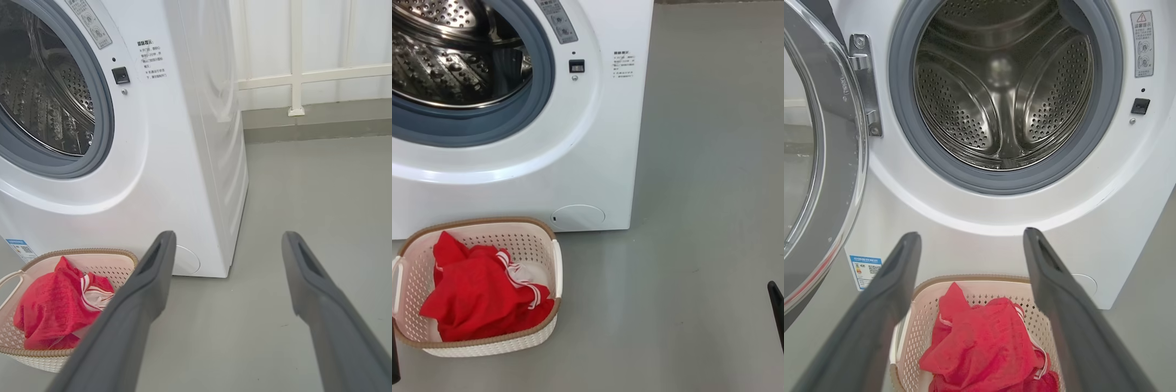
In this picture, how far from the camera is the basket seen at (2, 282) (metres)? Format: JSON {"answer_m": 0.541}
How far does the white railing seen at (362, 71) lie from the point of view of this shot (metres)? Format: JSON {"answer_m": 0.891}
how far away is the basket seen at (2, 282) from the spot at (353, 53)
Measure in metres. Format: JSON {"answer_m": 1.204}
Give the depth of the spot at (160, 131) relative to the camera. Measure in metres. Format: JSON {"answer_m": 0.393}
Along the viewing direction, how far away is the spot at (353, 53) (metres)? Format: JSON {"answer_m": 0.892}
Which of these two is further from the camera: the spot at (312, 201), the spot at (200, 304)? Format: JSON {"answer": "spot at (312, 201)"}
